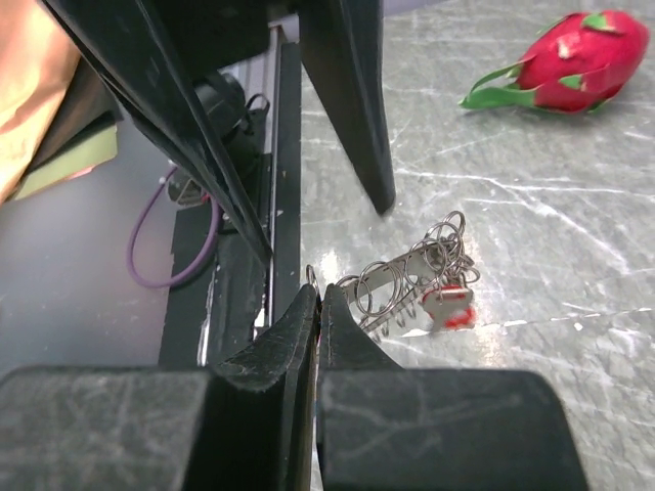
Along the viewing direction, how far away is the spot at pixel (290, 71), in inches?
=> 24.2 in from the camera.
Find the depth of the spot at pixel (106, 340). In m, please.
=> 0.452 m or so.
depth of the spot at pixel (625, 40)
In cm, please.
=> 38.4 cm from the camera.
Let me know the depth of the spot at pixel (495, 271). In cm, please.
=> About 38.9 cm from the camera.
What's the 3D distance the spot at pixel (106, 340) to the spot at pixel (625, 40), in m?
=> roughly 0.623 m
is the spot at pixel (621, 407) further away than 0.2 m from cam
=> yes
